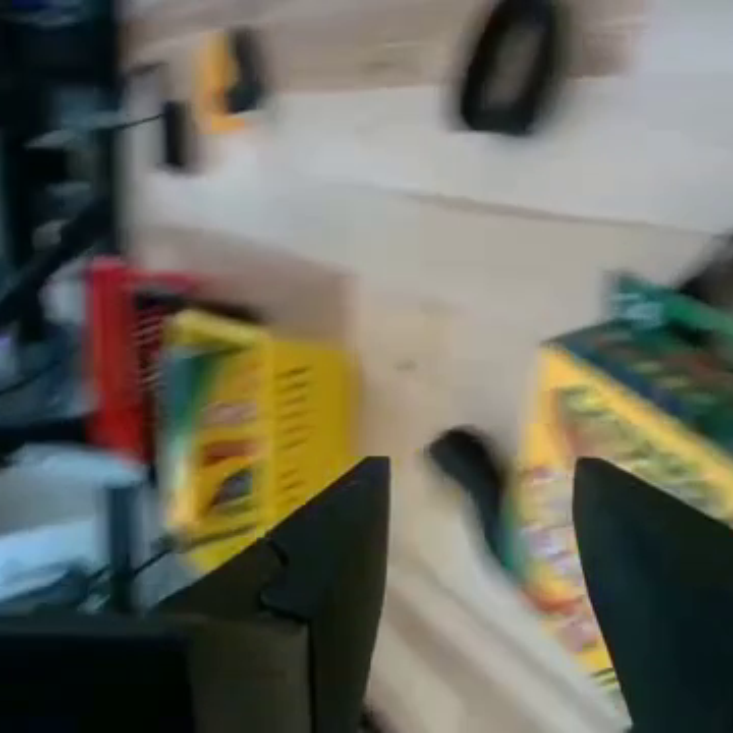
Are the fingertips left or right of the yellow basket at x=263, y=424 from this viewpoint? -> right
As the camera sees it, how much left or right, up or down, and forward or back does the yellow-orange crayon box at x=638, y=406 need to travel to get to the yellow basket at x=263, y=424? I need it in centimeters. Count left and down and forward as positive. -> [12.5, 1.6, 14.3]
